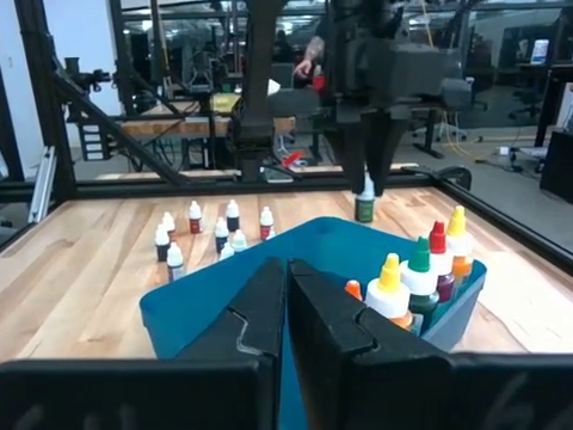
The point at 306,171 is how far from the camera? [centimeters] 85.2
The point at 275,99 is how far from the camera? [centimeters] 31.3
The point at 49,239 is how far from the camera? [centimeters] 57.1
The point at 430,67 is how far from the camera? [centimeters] 28.4
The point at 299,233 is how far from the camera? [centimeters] 43.2
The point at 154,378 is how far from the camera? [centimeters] 3.3
